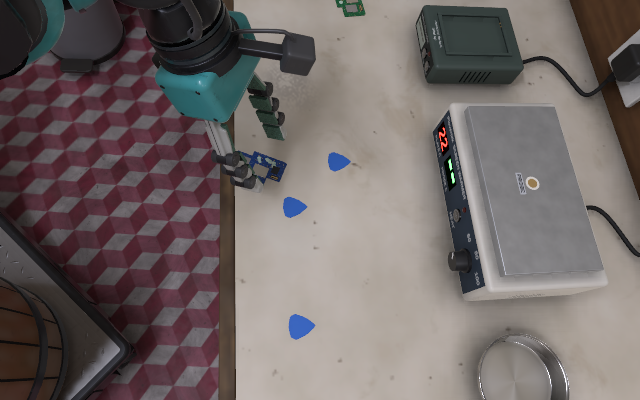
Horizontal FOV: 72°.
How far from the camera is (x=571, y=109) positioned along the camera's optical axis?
636mm

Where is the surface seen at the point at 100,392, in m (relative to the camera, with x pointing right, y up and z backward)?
(-0.517, -0.453, -1.029)

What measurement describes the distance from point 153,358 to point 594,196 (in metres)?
1.06

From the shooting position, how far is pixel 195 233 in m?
1.27

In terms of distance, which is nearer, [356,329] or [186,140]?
[356,329]

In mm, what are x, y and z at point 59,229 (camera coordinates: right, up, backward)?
(-734, -83, -1232)

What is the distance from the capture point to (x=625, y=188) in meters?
0.60

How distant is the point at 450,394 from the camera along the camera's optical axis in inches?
18.72

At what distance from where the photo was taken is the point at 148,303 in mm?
1190

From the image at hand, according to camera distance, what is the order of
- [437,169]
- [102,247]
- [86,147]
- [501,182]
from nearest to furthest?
[501,182] < [437,169] < [102,247] < [86,147]

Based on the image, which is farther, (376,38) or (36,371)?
(36,371)

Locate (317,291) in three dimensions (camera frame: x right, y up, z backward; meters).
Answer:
(-0.003, -0.104, -0.498)

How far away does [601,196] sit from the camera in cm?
58.9

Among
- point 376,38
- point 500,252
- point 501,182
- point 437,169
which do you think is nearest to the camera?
point 500,252

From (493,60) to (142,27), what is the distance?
131.1 centimetres

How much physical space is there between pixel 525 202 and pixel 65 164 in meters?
1.29

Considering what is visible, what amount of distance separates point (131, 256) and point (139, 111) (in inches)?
18.60

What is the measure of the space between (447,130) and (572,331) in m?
0.28

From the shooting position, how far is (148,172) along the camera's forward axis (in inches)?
52.10

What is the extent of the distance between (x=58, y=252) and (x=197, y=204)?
0.39 metres

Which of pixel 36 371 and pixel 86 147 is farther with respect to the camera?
pixel 86 147

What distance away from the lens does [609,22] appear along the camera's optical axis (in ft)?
2.08

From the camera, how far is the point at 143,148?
1.35 metres
